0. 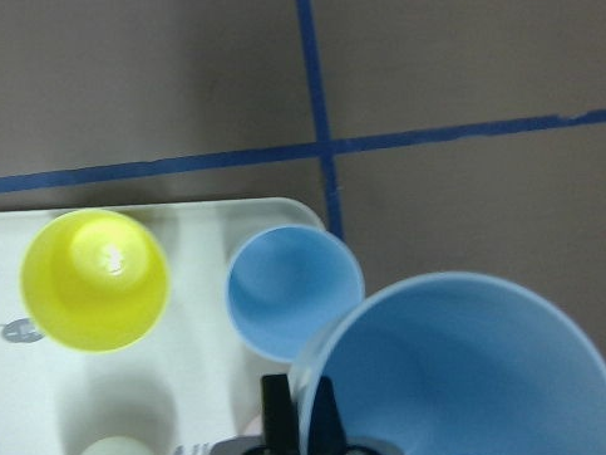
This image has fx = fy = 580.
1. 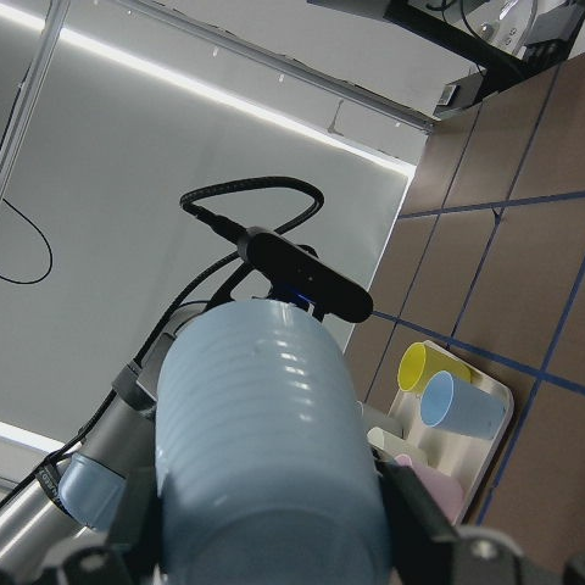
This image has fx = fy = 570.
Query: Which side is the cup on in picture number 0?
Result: left
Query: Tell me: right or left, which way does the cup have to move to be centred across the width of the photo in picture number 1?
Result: left
